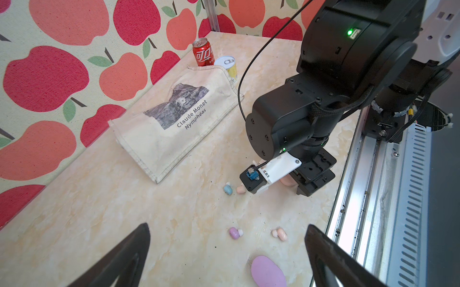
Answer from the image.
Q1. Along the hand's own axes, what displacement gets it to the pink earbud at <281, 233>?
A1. right by 10.4 centimeters / down by 19.9 centimeters / forward by 13.6 centimeters

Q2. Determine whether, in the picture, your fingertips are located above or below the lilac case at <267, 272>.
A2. above

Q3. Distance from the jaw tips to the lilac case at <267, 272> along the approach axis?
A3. 8.8 centimeters

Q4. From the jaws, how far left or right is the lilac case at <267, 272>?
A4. right by 7.0 centimeters

